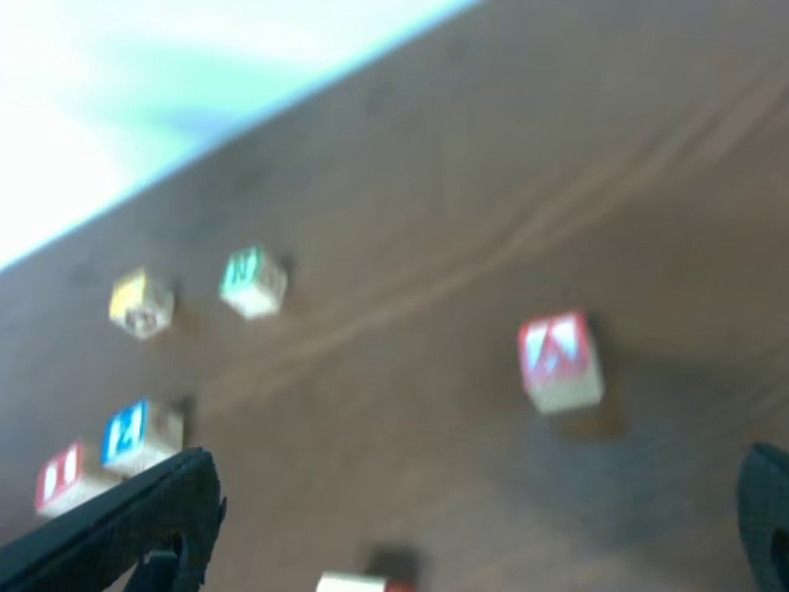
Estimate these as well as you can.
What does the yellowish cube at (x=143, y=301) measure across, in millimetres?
Approximately 50 millimetres.
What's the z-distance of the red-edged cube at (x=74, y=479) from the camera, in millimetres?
I'd say 303 millimetres.
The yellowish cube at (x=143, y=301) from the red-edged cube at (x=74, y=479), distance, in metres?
Looks like 0.134 metres.
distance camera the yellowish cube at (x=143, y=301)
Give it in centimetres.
39.1 centimetres, roughly.
